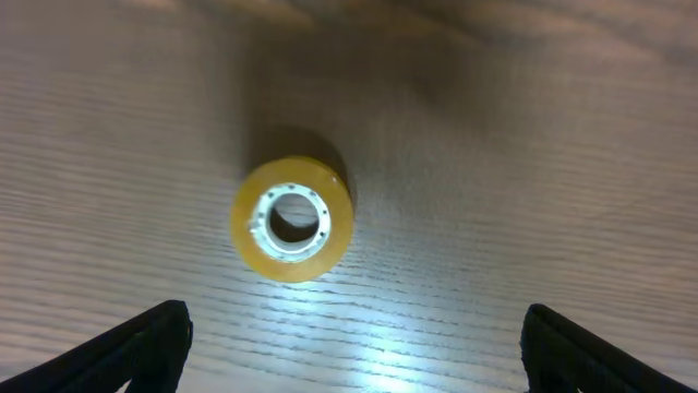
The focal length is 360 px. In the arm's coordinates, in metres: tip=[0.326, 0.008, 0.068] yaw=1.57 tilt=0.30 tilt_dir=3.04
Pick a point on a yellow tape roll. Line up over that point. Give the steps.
Yellow tape roll: pixel (291, 262)
Spot straight below the gripper: (346, 250)
Error right in the image ≈ -0.024 m
Error up in the image ≈ -0.005 m
Image right, in the arm's axes = (cos(yaw), sin(yaw)) = (cos(1.57), sin(1.57)) = (0.001, 1.000)
Image up, in the arm's axes = (-sin(yaw), cos(yaw)) = (-1.000, 0.001)
Move = error right × image right + error up × image up = -0.024 × (0.001, 1.000) + (-0.005) × (-1.000, 0.001) = (0.005, -0.024) m
New position = tip + move = (0.326, 0.008) + (0.005, -0.024) = (0.331, -0.016) m
Distance to move = √(0.005² + (-0.024)²) = 0.025 m
Lined up before moving (within 0.02 m)? 0.025 ≥ 0.02, so no
